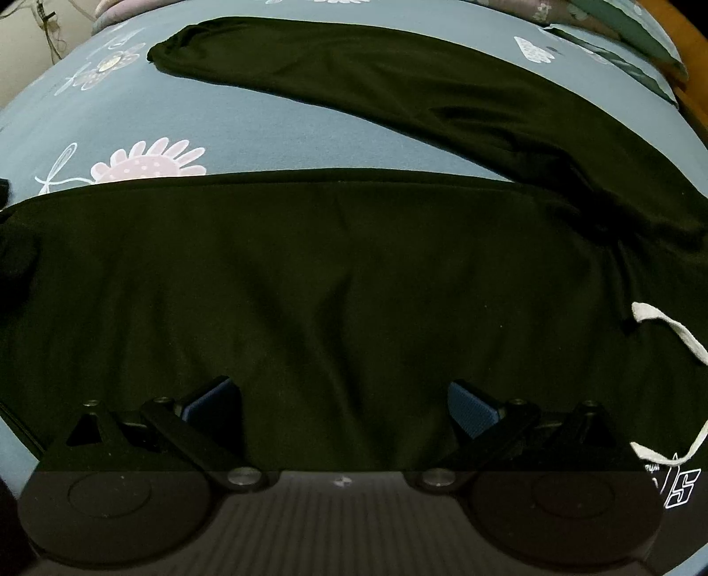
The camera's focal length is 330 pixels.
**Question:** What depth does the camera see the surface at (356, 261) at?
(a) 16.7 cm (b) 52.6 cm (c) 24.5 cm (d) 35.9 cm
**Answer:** a

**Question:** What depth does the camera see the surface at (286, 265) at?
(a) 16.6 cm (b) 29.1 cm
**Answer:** a

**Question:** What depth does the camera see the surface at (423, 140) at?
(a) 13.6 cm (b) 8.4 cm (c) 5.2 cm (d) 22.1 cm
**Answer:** d

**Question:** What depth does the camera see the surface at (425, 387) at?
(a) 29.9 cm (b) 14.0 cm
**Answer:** b

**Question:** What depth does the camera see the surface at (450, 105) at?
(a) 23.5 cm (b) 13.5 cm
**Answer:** a

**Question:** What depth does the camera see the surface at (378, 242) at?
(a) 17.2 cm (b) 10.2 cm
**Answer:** a

